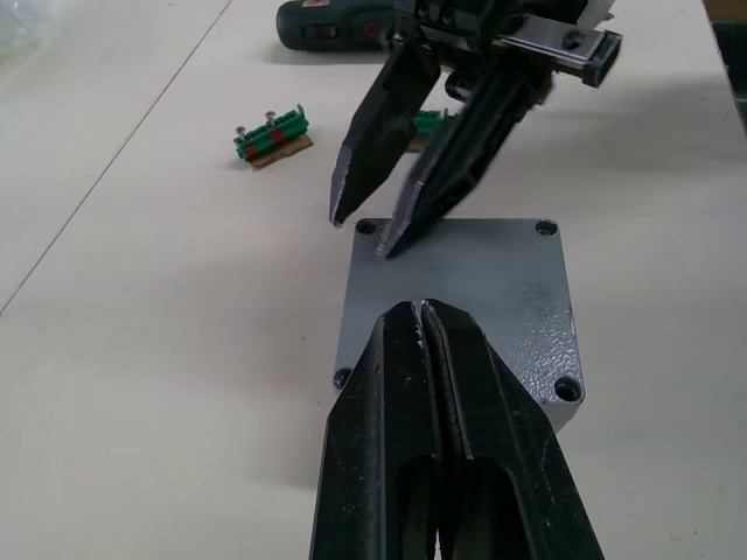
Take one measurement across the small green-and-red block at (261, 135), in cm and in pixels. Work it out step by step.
True span ≈ 4.8 cm
Opposite edges: (236, 149), (303, 115)
Span in the image = √((303 - 236)² + (149 - 115)²) = 75 px
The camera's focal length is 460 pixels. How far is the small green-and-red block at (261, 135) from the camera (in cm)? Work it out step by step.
Depth = focal length × true span / span in the image = 460 × 4.8 / 75 = 29.4 cm
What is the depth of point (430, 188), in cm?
15.2
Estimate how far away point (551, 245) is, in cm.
14.9
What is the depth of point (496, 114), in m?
0.152
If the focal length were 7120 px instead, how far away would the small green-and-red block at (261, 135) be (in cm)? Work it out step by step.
Depth = focal length × true span / span in the image = 7120 × 4.8 / 75 = 455.7 cm
